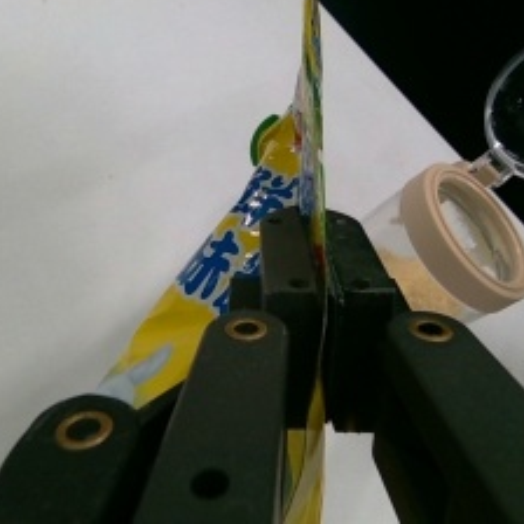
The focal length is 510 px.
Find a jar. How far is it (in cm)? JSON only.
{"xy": [438, 228], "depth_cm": 23.2}
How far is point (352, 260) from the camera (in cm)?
9.0
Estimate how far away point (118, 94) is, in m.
0.292
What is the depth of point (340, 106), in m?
0.434
